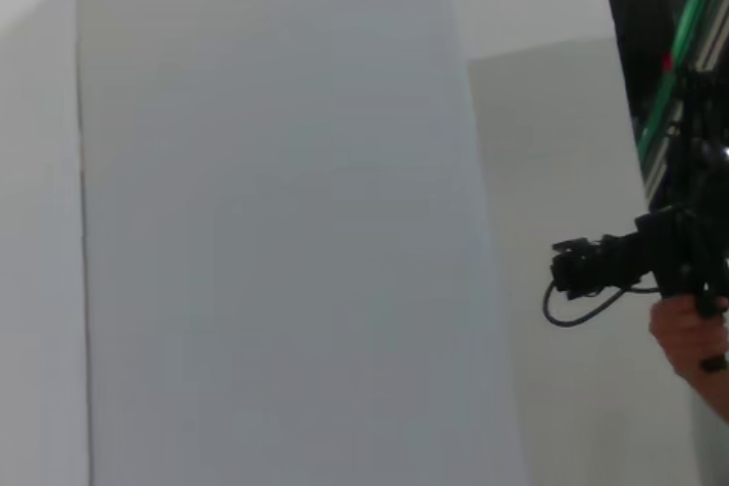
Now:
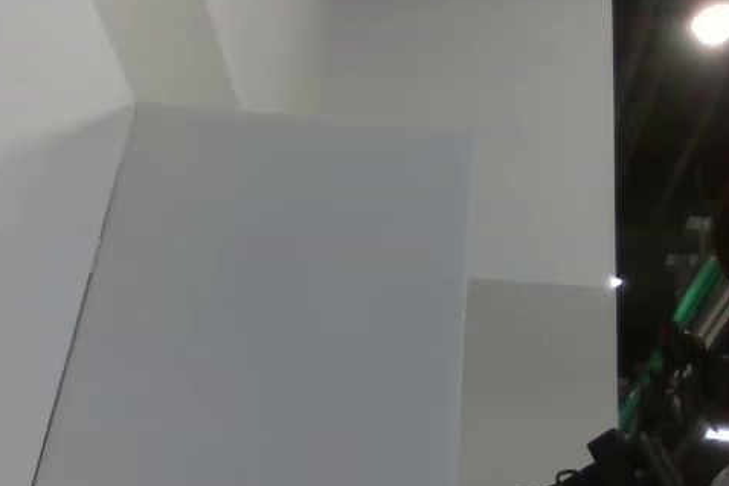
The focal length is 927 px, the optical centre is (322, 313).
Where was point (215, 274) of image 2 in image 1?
[209, 138]
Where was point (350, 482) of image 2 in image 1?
[396, 315]
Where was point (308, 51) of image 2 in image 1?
out of view
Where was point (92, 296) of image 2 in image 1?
[91, 192]
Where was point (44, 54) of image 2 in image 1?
out of view
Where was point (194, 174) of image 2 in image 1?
[157, 34]
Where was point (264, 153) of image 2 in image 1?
out of view
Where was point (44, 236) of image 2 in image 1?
[25, 145]
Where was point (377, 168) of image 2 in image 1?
out of view
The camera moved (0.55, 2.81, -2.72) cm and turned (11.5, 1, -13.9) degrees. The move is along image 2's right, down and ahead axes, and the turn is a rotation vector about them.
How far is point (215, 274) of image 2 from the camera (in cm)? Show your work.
Match in image 1: (209, 138)
Lens distortion: small
With the camera's turn undone = (209, 138) rotated by (-11.5, -1, 13.9) degrees = (217, 301)
Disparity in y = 301 - 274 = 27 px
Pixels from centre = 301 - 313 = -12 px
Depth = (focal length * move down - pixels from centre * move ahead) / disparity = (927 * 2.81 - (-12) * (-2.72)) / 27 = (2604.87 - 32.64) / 27 = 2572.23 / 27 = 95.3 cm
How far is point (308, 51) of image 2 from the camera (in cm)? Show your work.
Match in image 1: out of view, so can't triangulate
Depth ~ 228.6 cm
